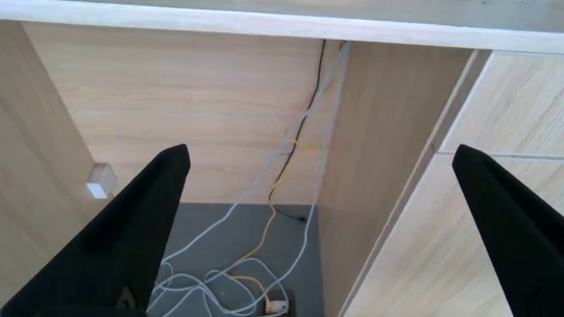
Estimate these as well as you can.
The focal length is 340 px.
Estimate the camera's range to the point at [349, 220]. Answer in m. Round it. Around 0.80 m
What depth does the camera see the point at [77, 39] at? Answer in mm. Around 900 mm
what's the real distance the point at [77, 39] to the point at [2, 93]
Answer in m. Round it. Around 0.21 m
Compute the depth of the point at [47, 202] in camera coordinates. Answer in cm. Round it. Around 98 cm
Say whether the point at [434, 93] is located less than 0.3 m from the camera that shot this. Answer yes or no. No
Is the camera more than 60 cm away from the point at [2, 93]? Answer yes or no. Yes
